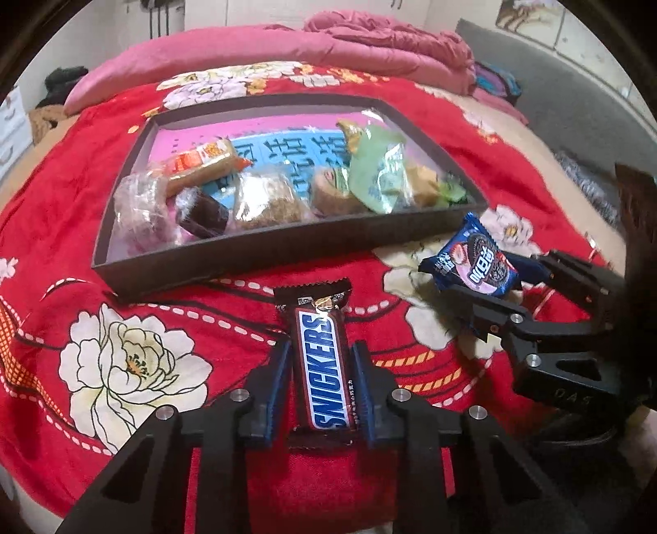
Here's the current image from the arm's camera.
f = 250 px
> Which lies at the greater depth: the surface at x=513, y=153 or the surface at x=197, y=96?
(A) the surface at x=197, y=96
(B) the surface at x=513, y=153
(B)
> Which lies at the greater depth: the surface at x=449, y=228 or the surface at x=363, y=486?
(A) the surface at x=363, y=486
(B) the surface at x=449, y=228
(B)
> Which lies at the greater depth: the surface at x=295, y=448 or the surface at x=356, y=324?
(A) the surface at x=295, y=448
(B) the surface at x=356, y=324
(B)
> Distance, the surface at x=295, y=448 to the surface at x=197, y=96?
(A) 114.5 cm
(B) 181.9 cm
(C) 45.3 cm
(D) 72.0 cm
(C)
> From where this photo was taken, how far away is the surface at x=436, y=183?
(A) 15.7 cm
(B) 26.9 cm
(A)
